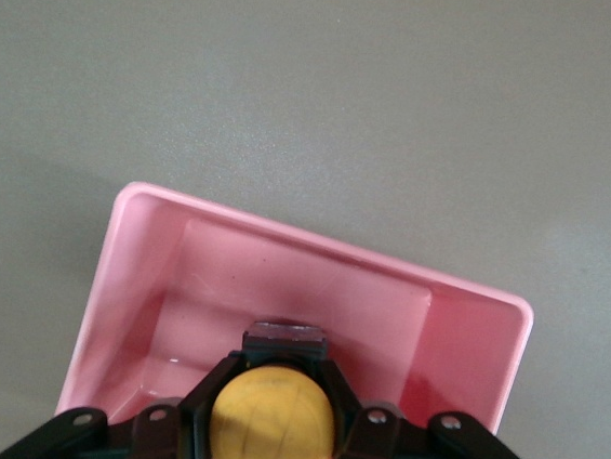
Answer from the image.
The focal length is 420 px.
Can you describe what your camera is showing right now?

I see an empty pink plastic bin on a plain grey surface, with black gripper parts and a rounded yellow object at the bottom edge of the view.

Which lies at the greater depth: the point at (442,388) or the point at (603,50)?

the point at (603,50)

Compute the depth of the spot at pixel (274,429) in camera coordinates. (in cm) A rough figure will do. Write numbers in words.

twelve centimetres

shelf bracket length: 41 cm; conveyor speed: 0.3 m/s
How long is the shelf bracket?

41 cm

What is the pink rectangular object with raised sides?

It is an open plastic bin.

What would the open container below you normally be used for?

It is normally used for holding or storing small items.

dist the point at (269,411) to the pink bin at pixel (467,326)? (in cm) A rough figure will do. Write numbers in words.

ten centimetres

